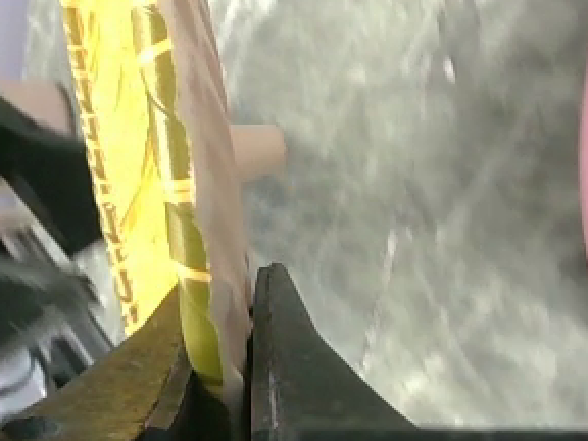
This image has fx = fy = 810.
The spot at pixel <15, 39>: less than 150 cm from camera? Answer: Yes
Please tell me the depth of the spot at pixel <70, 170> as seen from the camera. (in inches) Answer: 13.8 in
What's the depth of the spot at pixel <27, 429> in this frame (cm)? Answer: 7.1 cm
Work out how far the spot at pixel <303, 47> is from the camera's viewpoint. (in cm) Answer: 34.2 cm
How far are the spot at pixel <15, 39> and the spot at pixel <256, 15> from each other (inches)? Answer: 16.5 in
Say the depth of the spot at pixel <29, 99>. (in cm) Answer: 58.9 cm
